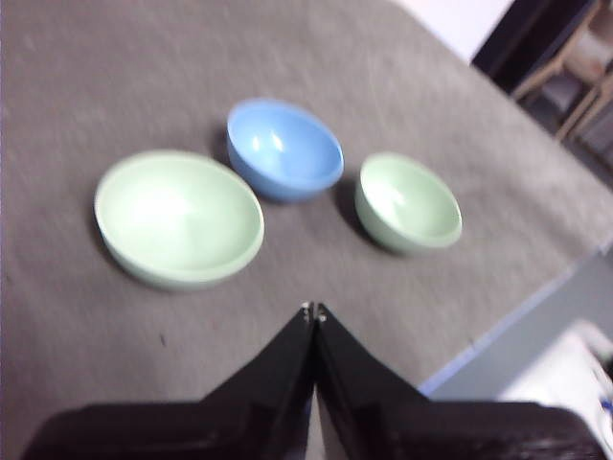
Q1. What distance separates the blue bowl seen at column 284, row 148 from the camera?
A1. ~21.4 inches.

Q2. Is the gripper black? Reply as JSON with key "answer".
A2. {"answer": "yes"}

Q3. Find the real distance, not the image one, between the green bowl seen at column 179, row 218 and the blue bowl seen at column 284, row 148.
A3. ~7.1 inches.

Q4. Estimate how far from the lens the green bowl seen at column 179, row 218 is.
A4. ~16.5 inches.

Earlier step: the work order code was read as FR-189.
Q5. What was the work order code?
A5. FR-189

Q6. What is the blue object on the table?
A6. A bowl

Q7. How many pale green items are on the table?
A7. Two

